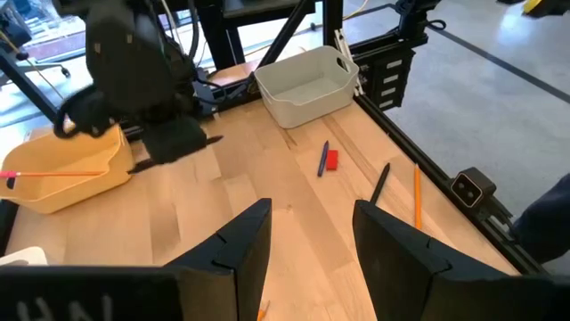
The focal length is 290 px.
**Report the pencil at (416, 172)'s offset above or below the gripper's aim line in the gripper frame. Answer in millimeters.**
down by 132 mm

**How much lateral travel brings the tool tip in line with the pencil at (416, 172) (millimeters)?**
right by 214 mm

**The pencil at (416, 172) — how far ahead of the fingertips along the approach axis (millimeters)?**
around 372 mm

